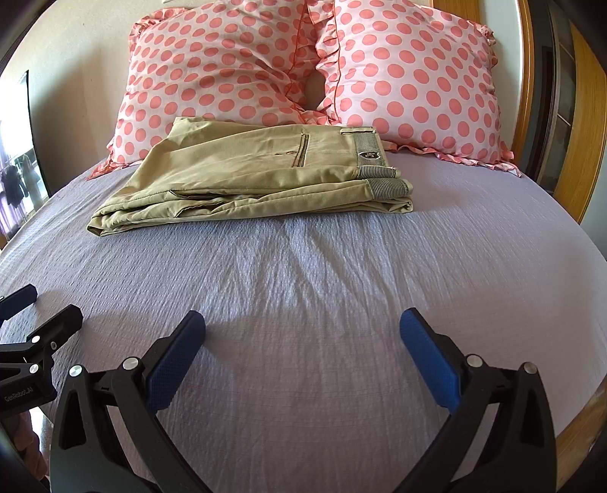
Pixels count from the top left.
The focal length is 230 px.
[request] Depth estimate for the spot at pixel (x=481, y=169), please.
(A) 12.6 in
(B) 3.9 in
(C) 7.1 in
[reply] A
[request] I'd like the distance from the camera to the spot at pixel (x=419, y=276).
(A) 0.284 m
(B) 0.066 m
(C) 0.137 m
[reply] C
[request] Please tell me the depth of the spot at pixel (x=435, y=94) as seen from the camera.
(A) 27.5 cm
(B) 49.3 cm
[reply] A
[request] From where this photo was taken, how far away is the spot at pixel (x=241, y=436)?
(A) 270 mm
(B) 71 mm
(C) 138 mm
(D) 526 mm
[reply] B
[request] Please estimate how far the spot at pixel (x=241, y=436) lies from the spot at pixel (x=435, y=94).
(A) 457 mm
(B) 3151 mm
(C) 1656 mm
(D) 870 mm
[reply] A
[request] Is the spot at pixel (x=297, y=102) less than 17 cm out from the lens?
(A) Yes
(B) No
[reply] B
